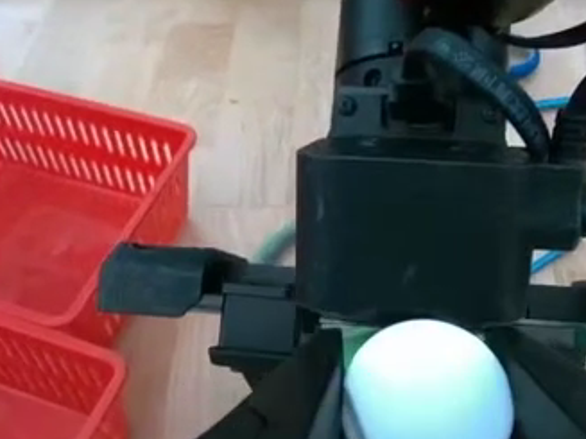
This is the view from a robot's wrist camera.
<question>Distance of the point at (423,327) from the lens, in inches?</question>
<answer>3.6in</answer>
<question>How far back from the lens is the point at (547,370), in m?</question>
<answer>0.080m</answer>
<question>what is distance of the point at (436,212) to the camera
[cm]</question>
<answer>11.0cm</answer>
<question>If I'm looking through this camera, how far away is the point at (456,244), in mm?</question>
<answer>110mm</answer>
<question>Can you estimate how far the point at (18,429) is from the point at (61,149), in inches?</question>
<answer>5.8in</answer>
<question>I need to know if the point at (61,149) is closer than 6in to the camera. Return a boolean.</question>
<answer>False</answer>
